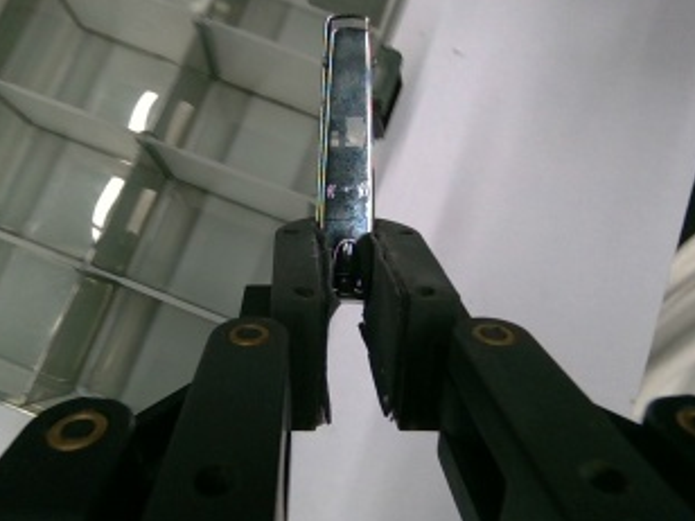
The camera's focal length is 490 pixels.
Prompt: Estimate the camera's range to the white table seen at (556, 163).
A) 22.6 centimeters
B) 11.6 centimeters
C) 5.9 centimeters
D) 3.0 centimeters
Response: A) 22.6 centimeters

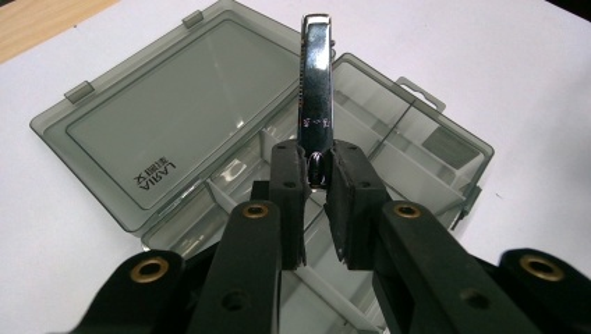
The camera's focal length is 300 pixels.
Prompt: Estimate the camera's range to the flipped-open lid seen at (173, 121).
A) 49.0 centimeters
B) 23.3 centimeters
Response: B) 23.3 centimeters

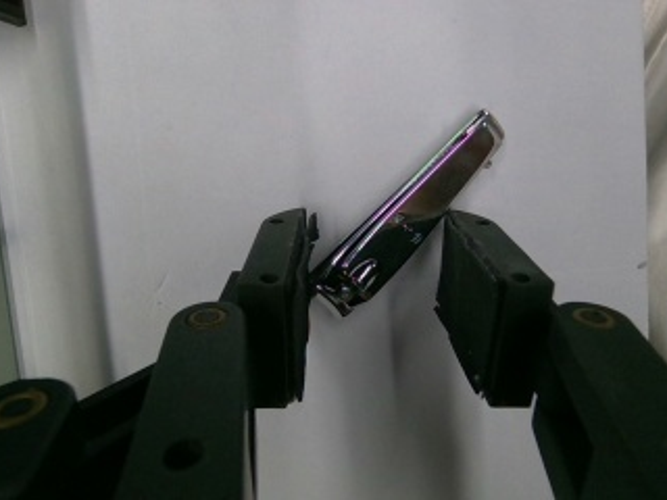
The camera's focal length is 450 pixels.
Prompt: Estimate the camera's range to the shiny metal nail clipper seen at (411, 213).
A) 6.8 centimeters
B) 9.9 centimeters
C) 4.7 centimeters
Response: B) 9.9 centimeters

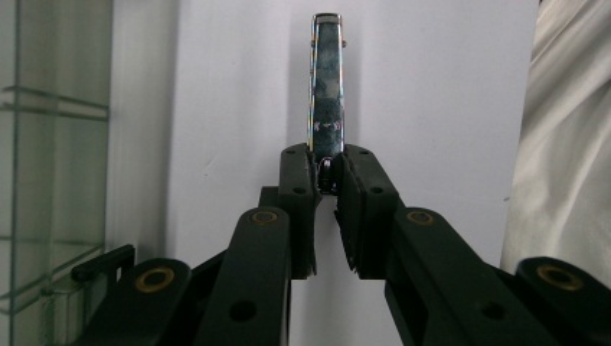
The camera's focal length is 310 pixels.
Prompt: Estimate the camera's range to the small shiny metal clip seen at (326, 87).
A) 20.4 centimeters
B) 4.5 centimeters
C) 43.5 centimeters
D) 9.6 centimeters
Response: D) 9.6 centimeters

